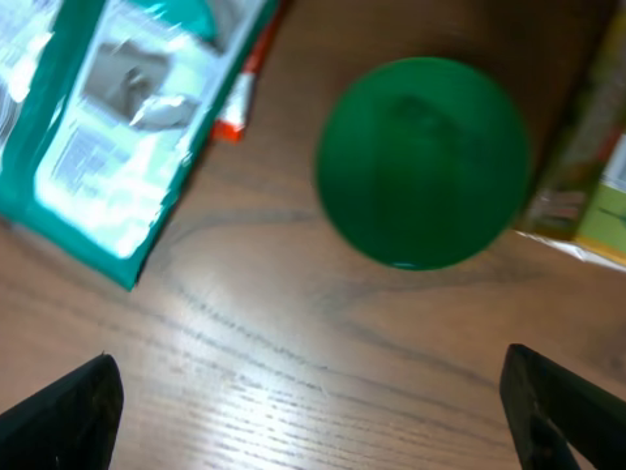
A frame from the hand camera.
(1) camera distance: the spot at (596, 170) less than the spot at (311, 407)? (yes/no)
Solution: Yes
(2) Estimate the distance from the camera to the spot at (249, 396). [millimetres] Roughly is fine.
Solution: Roughly 226 mm from the viewpoint.
(3) What's the depth of the spot at (561, 290) in this frame in millimetres? Roughly is fine.
Solution: Around 213 mm.
(4) How far does the spot at (146, 443) lie from the point of view of this shot in millimetres? Roughly is fine.
Solution: The camera is 232 mm from the spot at (146, 443).
(5) What is the distance between the camera and the spot at (224, 415) in millimetres? Roughly is fine.
Solution: Close to 228 mm.
(6) Let me know the depth of the spot at (561, 35). [millimetres] Roughly is fine.
Solution: I'd estimate 202 mm.
(7) For the log: distance between the spot at (249, 396) and the spot at (561, 35) in millimetres? Roughly is fine.
Solution: roughly 238 mm
